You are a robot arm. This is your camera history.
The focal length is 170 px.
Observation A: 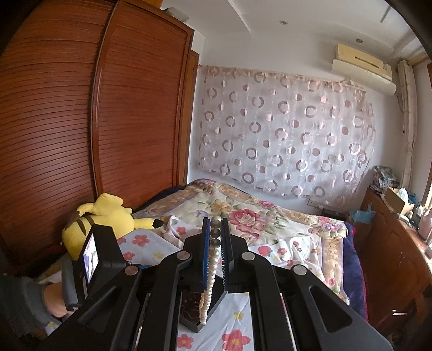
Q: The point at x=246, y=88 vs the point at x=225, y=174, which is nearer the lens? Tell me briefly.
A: Pretty sure it's the point at x=246, y=88.
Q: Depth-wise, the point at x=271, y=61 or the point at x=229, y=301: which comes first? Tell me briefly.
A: the point at x=229, y=301
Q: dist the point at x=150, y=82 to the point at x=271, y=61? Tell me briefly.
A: roughly 1.53 metres
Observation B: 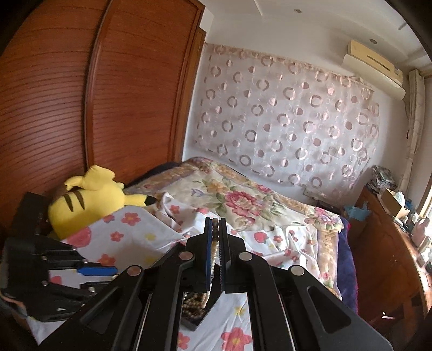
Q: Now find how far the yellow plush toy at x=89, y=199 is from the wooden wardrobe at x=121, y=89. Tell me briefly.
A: Roughly 0.58 metres.
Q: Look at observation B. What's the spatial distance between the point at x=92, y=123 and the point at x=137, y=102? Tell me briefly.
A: Best guess: 0.31 metres.
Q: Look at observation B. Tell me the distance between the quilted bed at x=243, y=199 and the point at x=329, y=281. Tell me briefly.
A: I'd say 0.77 metres.
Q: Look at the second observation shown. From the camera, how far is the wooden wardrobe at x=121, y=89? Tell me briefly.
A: 0.68 metres.
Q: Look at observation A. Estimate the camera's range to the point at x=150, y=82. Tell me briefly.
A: It's 0.87 metres away.
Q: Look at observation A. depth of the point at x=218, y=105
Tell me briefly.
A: The point at x=218, y=105 sits about 2.01 metres away.
